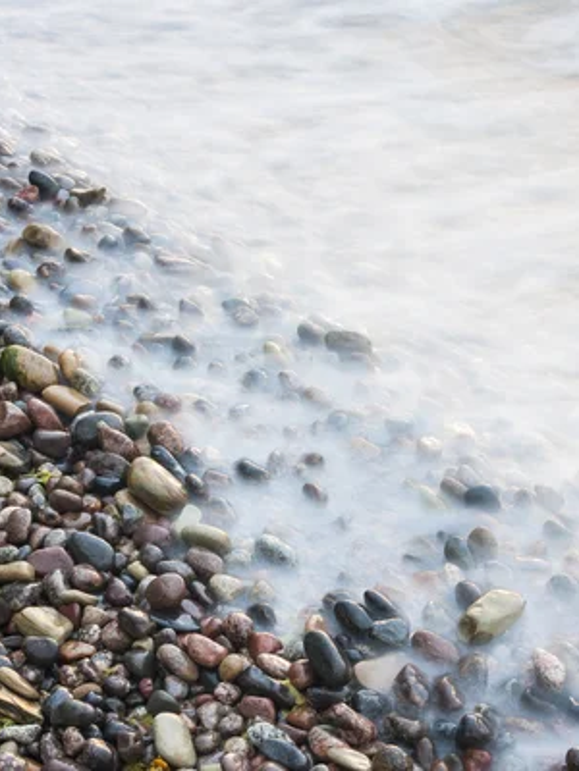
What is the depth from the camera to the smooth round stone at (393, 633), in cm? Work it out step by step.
Edges: (370, 633), (410, 633)
Physical size across the view ≈ 10.6 cm
Apparent size = 410 − 370 = 40 px
Focal length ≈ 960 px
Distance = focal length × physical size / apparent size = 960 × 10.6 / 40 = 254.4 cm
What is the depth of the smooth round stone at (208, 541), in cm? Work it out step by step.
Edges: (180, 531), (231, 547)
Physical size across the view ≈ 15.1 cm
Apparent size = √((231 − 180)² + (547 − 531)²) = 53 px
Distance = focal length × physical size / apparent size = 960 × 15.1 / 53 = 273.5 cm
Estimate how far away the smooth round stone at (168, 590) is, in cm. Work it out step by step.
Edges: (143, 592), (187, 592)
Physical size across the view ≈ 11.5 cm
Apparent size = 187 − 143 = 44 px
Distance = focal length × physical size / apparent size = 960 × 11.5 / 44 = 250.9 cm
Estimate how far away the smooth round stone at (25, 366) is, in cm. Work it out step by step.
Edges: (0, 354), (58, 383)
Physical size across the view ≈ 20.7 cm
Apparent size = √((58 − 0)² + (383 − 354)²) = 65 px
Distance = focal length × physical size / apparent size = 960 × 20.7 / 65 = 305.7 cm
